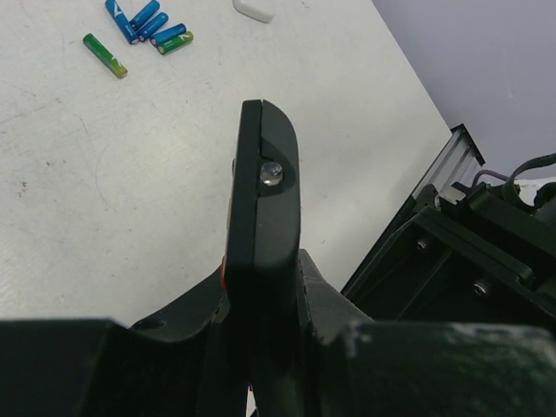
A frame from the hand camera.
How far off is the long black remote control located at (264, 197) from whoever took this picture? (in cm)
Around 8cm
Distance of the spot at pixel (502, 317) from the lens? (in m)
Around 0.14m
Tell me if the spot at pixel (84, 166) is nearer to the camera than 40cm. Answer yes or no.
Yes
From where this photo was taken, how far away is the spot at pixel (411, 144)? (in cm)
Around 61cm
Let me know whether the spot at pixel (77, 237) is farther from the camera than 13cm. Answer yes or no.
Yes
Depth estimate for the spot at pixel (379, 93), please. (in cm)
Around 59cm
